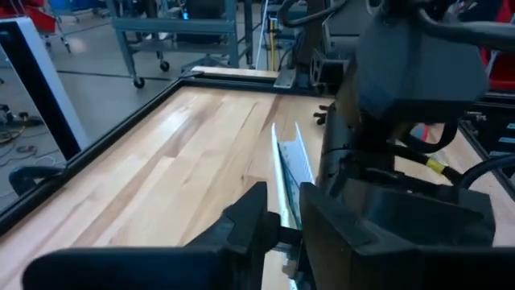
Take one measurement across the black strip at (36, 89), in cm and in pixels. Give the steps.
True size ≈ 11.2 cm
Edge pixels: (29, 94), (48, 84)
Size in pixels = √((48 - 29)² + (94 - 84)²) = 21 px
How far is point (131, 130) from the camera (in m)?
0.589
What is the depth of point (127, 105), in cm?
239.6
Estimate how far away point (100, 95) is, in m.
2.572
